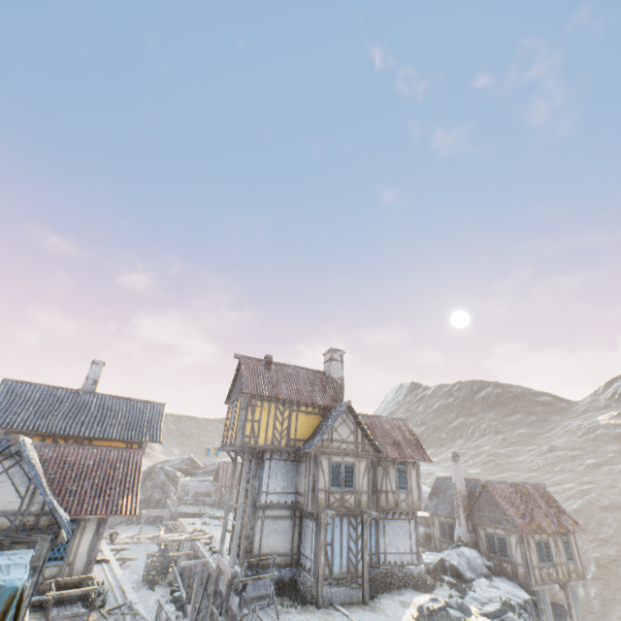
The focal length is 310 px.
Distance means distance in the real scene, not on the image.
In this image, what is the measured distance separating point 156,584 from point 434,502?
2504 centimetres

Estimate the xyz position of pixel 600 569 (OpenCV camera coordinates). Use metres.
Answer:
(35.33, 31.54, 37.88)

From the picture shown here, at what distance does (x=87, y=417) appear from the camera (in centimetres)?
2120

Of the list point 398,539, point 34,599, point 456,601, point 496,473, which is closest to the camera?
point 34,599

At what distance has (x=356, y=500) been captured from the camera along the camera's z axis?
59.4 ft

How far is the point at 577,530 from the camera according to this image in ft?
78.3

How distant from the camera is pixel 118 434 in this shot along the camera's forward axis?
70.0ft

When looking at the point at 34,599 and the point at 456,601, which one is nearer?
the point at 34,599

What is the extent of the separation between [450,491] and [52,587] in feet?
96.8

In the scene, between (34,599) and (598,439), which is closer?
(34,599)

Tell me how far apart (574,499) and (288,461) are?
60.5m

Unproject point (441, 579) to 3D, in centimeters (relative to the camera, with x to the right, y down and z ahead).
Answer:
(842, 1737, 2003)

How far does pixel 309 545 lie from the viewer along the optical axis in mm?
17297

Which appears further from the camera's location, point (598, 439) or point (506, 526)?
point (598, 439)

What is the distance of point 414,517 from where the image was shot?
20.8 metres

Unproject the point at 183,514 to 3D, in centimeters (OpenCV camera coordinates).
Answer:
(-1606, 2590, 3938)

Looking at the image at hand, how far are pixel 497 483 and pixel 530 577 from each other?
5.80 metres

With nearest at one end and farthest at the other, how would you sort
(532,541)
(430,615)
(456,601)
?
(430,615) → (456,601) → (532,541)

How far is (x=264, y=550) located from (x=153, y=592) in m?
14.4

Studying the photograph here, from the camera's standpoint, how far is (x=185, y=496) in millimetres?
46219

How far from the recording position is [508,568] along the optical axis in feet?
72.0

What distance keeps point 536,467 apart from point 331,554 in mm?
76385

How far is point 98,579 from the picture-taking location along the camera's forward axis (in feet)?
54.7
